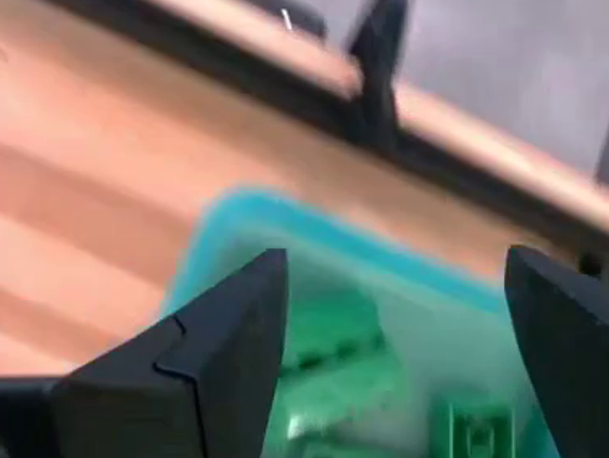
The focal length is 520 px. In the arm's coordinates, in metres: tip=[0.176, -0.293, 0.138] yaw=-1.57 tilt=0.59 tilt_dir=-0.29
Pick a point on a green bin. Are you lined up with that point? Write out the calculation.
Green bin: at (360, 323)
Spot straight below the gripper: (318, 277)
Offset right in the image ≈ 0.012 m
Offset up in the image ≈ -0.018 m
Image right, in the arm's axes = (cos(yaw), sin(yaw)) = (cos(-1.57), sin(-1.57)) = (0.001, -1.000)
Image up, in the arm's axes = (-sin(yaw), cos(yaw)) = (1.000, 0.001)
Move = offset right × image right + offset up × image up = 0.012 × (0.001, -1.000) + (-0.018) × (1.000, 0.001) = (-0.018, -0.012) m
Goal = tip + move = (0.176, -0.293) + (-0.018, -0.012) = (0.158, -0.305) m
Length of the move = √((-0.018)² + (-0.012)²) = 0.022 m
Lined up (within 0.02 m)? 0.022 ≥ 0.02, so no
